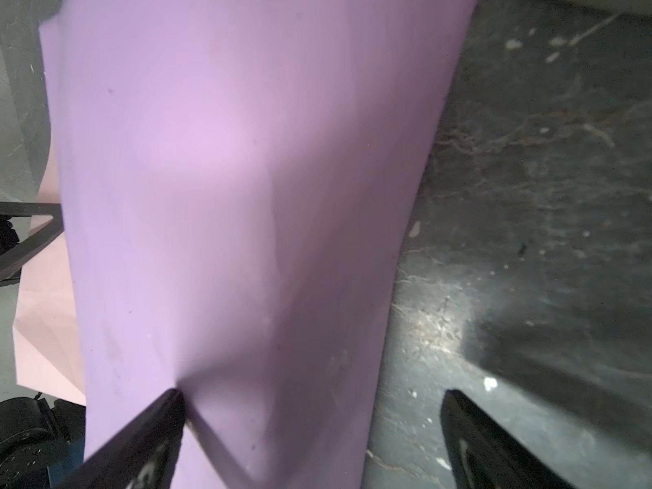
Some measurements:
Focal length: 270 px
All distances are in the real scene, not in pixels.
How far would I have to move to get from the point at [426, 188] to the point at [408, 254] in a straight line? 2.6 centimeters.
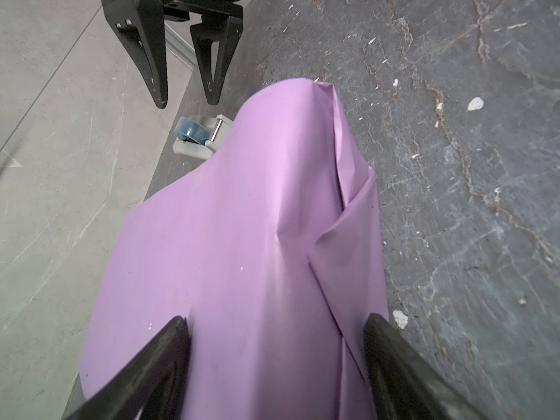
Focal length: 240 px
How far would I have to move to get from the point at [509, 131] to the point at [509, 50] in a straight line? 4.8 centimeters.
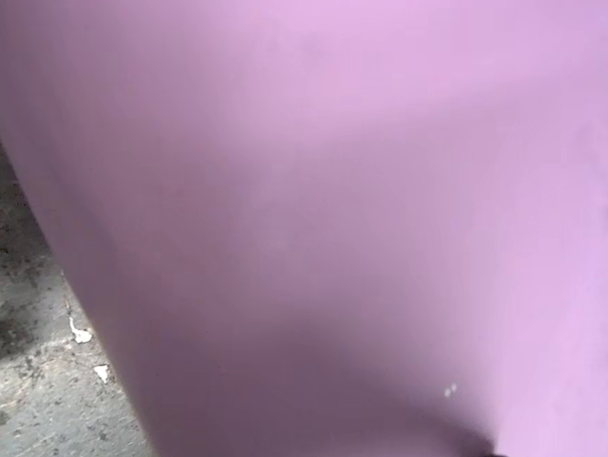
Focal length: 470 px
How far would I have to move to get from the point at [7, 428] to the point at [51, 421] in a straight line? 1.0 centimeters.
